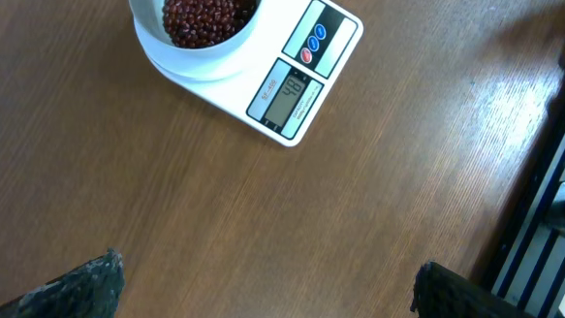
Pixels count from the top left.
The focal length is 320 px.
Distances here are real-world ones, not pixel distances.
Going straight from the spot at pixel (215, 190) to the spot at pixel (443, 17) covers 0.308 metres.
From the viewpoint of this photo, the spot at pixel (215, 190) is 0.335 metres away.
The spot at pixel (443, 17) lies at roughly 0.345 metres from the camera.
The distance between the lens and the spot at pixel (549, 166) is 0.308 metres.
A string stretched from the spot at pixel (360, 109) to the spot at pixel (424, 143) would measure 0.075 metres.
